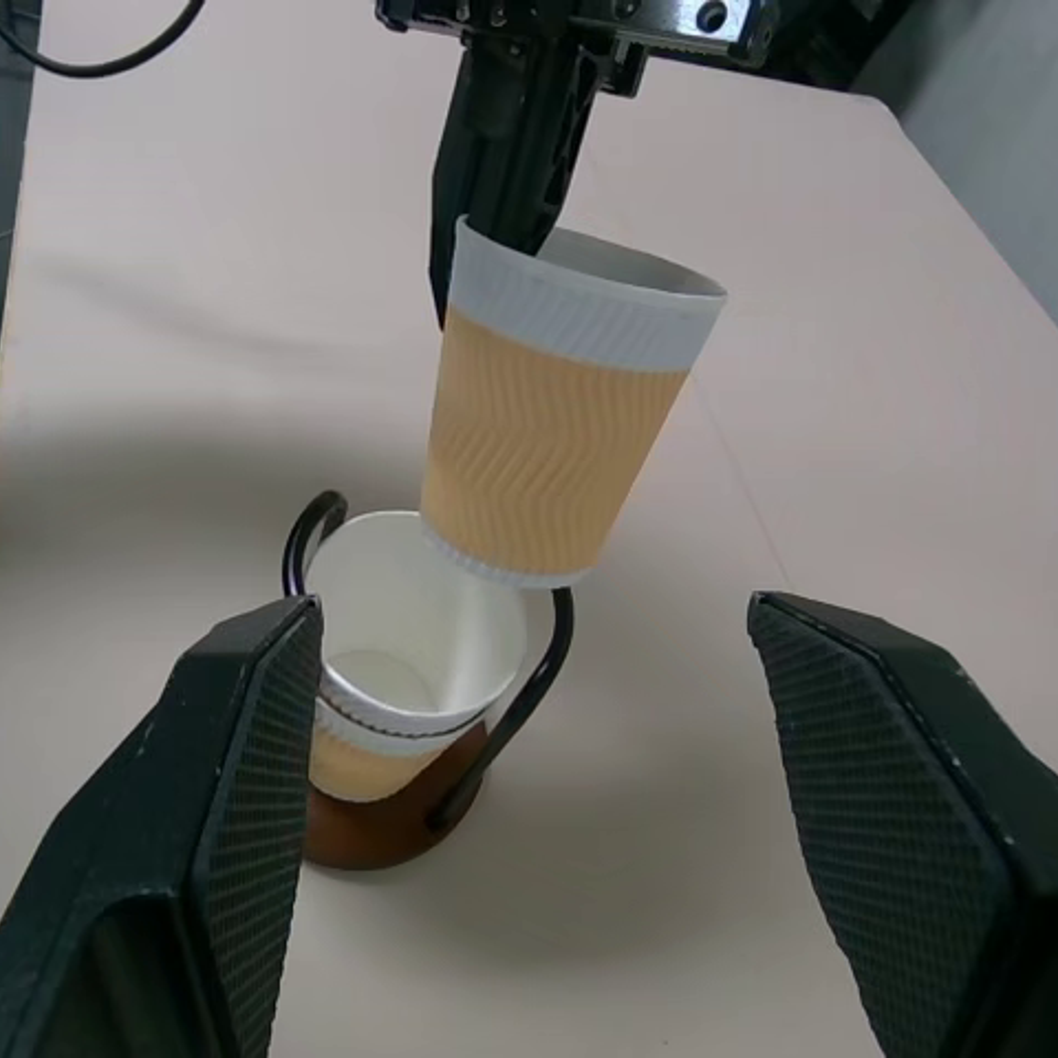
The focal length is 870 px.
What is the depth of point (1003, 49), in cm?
117.4
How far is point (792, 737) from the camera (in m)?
0.10
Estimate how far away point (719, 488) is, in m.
0.49
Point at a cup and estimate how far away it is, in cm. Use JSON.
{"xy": [571, 347], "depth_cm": 20.1}
